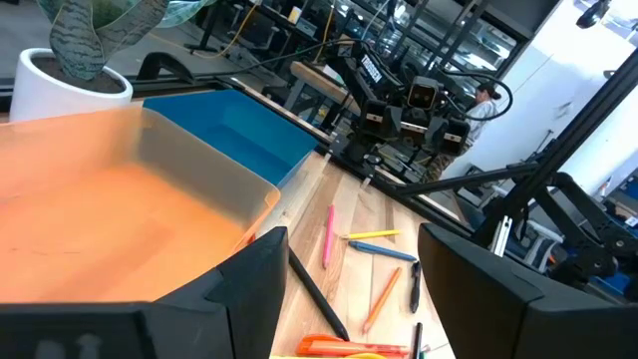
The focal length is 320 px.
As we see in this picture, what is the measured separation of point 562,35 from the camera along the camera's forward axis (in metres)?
2.558

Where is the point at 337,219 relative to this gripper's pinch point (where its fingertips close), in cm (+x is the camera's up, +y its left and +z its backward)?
(-3.9, -1.4, -39.6)

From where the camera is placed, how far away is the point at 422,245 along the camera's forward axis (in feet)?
0.337

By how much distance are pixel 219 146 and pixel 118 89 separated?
6.53 inches

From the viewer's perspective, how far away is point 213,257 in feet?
1.011

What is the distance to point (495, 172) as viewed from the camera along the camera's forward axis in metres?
0.727

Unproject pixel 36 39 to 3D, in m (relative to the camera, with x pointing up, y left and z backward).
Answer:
(0.910, 1.814, -2.031)

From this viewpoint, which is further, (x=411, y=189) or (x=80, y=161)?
(x=411, y=189)

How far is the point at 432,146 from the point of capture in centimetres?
56.7

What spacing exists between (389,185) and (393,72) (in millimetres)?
261

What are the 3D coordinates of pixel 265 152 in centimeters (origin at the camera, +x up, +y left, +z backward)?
(5.4, 9.9, -56.9)

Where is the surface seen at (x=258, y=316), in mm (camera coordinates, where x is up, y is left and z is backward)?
(-31, 15, -74)

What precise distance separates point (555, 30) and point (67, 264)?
11.004 feet

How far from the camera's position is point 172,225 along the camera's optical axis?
312 millimetres

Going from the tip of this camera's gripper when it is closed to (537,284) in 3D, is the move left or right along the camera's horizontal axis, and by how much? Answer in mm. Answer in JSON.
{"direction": "right", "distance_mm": 33}

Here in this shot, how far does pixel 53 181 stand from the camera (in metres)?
0.278

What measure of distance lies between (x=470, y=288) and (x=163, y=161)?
361mm

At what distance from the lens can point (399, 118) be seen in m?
0.582

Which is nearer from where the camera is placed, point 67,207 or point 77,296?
point 77,296

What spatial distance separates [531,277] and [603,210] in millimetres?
938

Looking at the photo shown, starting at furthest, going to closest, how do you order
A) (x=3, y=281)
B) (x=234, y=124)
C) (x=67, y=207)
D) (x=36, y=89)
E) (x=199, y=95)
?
(x=234, y=124) > (x=199, y=95) > (x=36, y=89) > (x=67, y=207) > (x=3, y=281)

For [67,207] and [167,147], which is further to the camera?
[167,147]

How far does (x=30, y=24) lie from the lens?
7.111 ft

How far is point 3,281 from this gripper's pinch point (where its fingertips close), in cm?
23.2

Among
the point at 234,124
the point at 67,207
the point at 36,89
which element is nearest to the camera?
the point at 67,207

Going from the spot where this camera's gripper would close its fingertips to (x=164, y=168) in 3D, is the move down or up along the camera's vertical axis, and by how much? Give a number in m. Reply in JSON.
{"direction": "up", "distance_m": 0.036}

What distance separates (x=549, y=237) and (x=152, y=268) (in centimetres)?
95.6
